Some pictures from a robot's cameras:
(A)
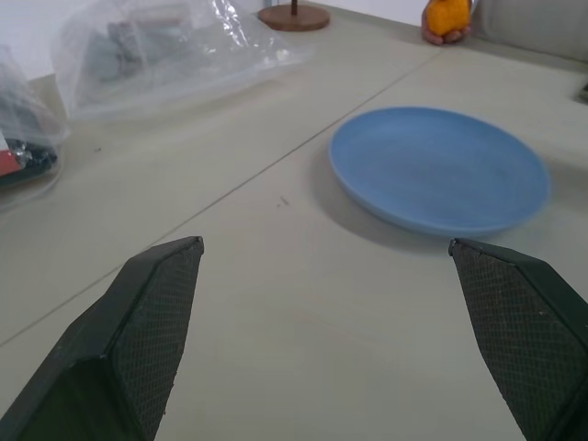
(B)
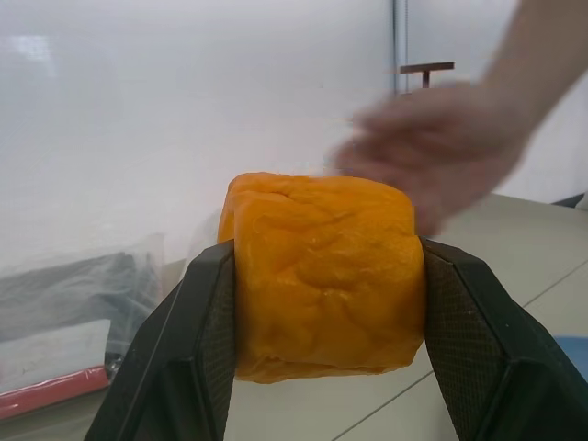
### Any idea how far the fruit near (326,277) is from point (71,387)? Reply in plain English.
I'd say 11.8 inches.

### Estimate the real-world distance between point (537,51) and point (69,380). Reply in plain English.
About 15.3 inches.

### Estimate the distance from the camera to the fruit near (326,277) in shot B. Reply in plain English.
Roughly 3.2 inches.

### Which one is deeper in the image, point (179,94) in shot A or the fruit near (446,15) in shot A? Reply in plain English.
I'd go with the fruit near (446,15) in shot A.

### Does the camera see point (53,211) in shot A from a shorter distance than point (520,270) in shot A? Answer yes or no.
no

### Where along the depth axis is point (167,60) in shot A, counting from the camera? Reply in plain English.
It's about 17.6 inches away.

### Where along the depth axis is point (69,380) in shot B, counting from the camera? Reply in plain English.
The depth is 11.3 inches.

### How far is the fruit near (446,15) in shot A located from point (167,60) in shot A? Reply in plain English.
Close to 17.9 inches.

